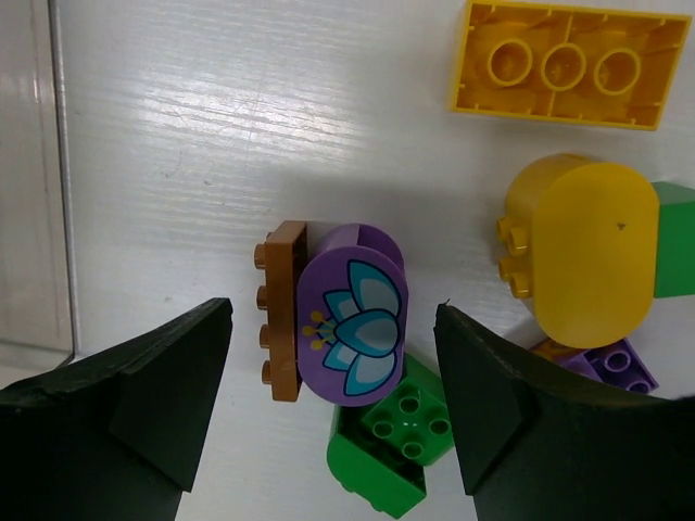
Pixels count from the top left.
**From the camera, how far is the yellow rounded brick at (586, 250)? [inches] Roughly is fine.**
About 5 in

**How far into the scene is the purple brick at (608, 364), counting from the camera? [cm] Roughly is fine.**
About 16 cm

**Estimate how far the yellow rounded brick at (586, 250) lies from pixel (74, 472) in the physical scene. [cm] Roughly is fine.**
About 14 cm

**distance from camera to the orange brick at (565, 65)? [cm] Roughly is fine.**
About 13 cm

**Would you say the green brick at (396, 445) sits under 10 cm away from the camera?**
Nope

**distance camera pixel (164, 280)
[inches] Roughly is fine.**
About 7 in

